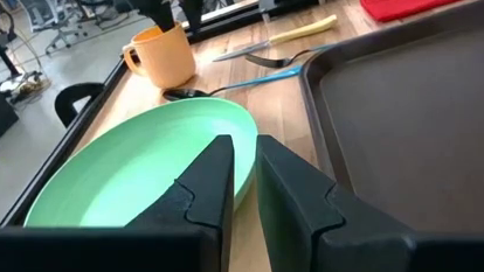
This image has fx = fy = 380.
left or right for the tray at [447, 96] right
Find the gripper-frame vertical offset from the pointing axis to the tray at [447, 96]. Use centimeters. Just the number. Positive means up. -7.4
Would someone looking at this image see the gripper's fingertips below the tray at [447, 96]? yes
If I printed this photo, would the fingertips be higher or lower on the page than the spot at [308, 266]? higher
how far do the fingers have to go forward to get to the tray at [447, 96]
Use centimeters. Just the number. 24.0
